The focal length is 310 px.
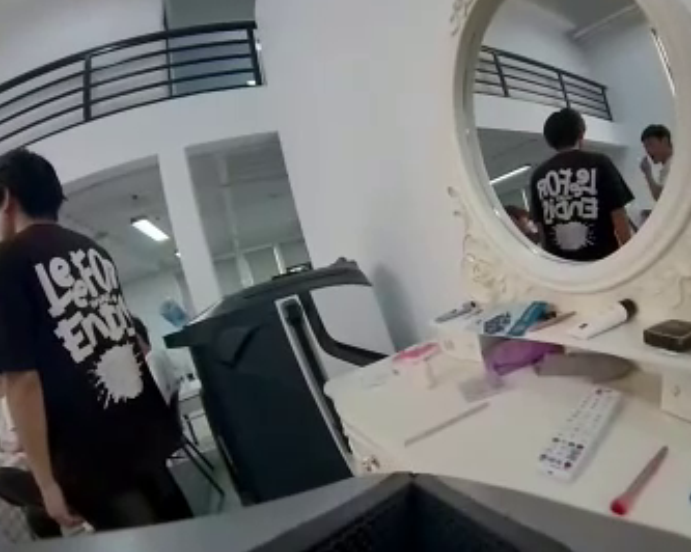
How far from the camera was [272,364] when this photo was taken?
0.919 m

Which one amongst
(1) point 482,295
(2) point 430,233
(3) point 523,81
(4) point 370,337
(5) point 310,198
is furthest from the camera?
(5) point 310,198

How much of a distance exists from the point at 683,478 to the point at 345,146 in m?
1.441

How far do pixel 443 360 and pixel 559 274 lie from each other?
1.079 ft

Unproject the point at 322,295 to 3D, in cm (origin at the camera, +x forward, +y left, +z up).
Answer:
(99.1, 7.2, -6.1)

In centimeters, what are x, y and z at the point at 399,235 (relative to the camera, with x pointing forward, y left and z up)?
(107.3, -18.2, 14.1)

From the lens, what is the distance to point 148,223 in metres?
3.475

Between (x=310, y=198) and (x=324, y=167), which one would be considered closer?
(x=324, y=167)

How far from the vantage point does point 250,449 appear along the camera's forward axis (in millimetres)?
908

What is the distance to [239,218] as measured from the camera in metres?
4.308

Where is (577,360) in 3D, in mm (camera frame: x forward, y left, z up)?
(426, -391, -136)

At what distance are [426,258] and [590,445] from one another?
73.4cm

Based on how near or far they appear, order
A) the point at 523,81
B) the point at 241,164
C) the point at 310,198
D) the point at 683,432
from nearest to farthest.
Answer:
the point at 683,432
the point at 523,81
the point at 310,198
the point at 241,164

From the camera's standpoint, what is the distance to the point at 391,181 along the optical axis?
1045 mm

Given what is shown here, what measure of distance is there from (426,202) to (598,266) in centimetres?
53.4

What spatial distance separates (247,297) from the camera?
97.2cm

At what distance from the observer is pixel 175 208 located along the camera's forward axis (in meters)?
2.301

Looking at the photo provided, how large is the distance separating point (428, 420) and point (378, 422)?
0.095m

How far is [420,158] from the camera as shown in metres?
0.862

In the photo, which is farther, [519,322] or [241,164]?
[241,164]

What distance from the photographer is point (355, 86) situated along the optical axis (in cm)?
111.6

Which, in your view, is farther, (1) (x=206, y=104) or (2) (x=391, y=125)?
(1) (x=206, y=104)

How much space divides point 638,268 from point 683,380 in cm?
18.9
